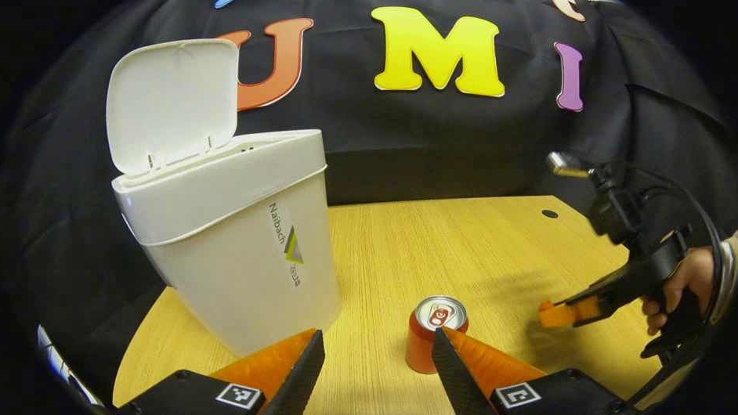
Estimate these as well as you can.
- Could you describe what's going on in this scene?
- A gripper with orange-lined fingers is facing a wooden table that holds a white bin and a red drinks can. On the right, a person's hand is holding another dark device with an orange tip. Behind the table hangs a black cloth backdrop decorated with large colourful letters.
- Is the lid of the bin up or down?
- The bin's lid is up, so it's open.
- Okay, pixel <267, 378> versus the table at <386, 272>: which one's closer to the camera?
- pixel <267, 378>
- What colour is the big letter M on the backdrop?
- The letter M is yellow.
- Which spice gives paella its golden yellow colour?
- Saffron
